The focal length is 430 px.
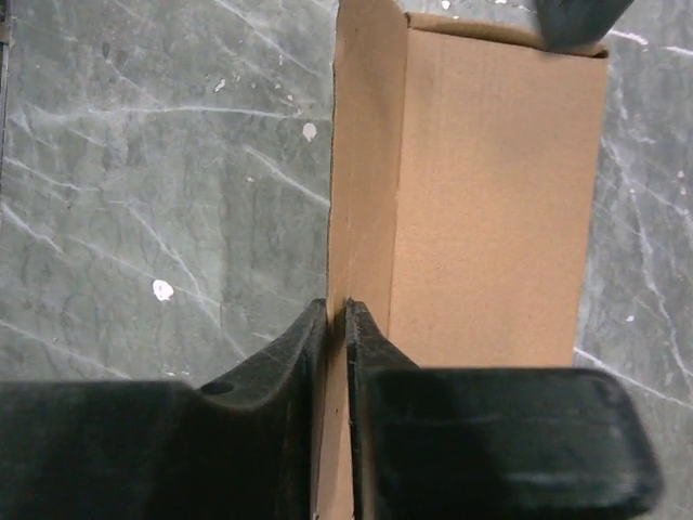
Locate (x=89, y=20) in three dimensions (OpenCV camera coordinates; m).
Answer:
(-0.118, -0.105, 0.187)

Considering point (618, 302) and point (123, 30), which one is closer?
point (123, 30)

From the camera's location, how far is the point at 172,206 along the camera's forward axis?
0.204 metres

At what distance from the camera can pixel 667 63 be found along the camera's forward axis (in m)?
0.245

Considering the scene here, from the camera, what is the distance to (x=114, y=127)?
19.4cm

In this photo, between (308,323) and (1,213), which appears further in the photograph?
(1,213)

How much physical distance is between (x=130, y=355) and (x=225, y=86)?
0.457 feet

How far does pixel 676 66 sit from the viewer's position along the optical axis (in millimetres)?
246

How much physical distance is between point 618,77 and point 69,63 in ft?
0.929

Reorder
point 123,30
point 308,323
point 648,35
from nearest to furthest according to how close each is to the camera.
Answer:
point 308,323 → point 123,30 → point 648,35

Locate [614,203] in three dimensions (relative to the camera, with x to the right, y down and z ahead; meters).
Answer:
(0.154, -0.032, 0.250)

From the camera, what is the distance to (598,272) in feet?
0.835

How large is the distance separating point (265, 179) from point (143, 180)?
0.057m

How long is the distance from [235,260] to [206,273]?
0.016 meters

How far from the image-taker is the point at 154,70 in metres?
0.195

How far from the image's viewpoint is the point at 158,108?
19.7cm

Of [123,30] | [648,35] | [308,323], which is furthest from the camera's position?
[648,35]

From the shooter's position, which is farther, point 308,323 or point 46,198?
point 46,198

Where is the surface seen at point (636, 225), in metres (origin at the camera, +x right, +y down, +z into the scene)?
(0.171, -0.019, 0.256)

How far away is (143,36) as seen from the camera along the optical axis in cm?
19.2

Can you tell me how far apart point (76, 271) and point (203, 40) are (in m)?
0.124

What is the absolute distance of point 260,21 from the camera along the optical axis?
0.658 ft

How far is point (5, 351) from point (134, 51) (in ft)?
0.499
